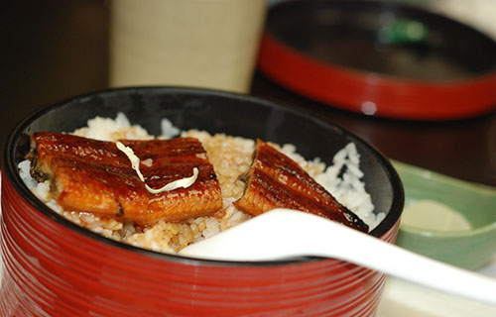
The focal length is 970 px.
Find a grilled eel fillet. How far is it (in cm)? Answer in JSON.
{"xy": [120, 183], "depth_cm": 35.1}
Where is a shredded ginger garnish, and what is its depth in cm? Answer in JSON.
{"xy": [140, 175], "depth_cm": 36.5}
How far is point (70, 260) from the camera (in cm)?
31.9
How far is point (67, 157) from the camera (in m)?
0.36
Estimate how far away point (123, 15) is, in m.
0.52
